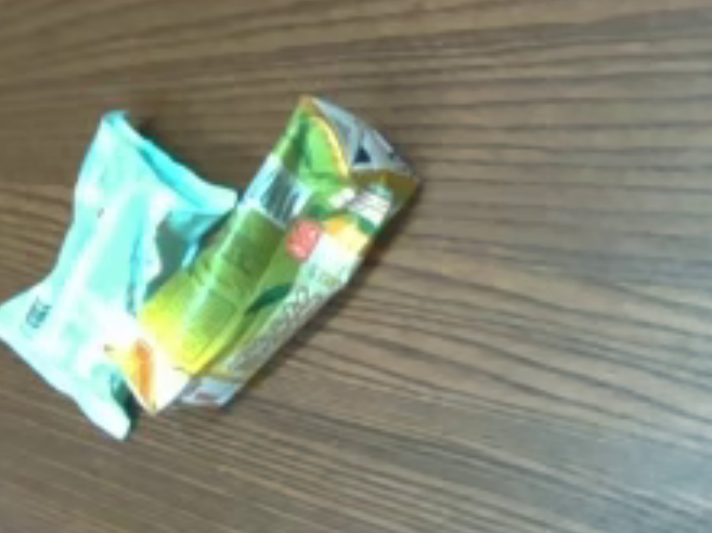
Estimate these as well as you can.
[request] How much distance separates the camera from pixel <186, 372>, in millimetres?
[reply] It's 399 millimetres away.
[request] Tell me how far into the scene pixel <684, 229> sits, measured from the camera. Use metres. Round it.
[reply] Its depth is about 0.38 metres.
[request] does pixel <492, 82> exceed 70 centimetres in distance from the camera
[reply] No
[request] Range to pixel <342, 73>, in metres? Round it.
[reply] Around 0.45 metres.
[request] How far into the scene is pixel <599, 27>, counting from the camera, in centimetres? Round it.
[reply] 41 centimetres, roughly.
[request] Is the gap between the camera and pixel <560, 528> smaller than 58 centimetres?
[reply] Yes
